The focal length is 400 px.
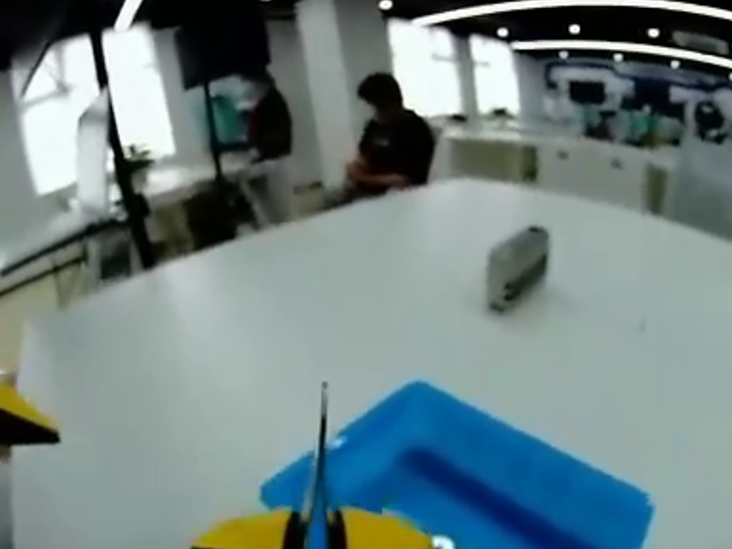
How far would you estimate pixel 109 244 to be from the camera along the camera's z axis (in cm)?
179.3

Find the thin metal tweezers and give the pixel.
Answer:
(320, 472)

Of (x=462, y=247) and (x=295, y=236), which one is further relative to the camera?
(x=295, y=236)

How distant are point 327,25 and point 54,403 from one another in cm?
389.6

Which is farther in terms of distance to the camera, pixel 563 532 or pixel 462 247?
pixel 462 247

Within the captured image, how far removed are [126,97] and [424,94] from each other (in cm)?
366.8

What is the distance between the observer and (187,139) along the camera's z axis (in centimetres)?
377.8

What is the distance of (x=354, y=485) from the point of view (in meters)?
0.219

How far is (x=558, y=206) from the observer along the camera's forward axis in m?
0.854

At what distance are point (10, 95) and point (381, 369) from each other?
14.103 feet

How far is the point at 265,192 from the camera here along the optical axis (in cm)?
225.7

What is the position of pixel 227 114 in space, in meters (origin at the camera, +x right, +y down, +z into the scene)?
(-0.617, -0.755, 1.685)

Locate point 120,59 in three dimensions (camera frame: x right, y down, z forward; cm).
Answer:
(-235.3, -226.2, 308.8)

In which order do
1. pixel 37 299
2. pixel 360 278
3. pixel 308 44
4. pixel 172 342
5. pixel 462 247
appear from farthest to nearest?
pixel 308 44, pixel 37 299, pixel 462 247, pixel 360 278, pixel 172 342

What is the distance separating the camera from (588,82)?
4066 millimetres

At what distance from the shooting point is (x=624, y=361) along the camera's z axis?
0.324 meters

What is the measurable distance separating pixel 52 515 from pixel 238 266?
474 mm

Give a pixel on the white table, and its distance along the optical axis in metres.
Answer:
(269, 321), 0.444 metres

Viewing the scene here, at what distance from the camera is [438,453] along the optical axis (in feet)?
0.775
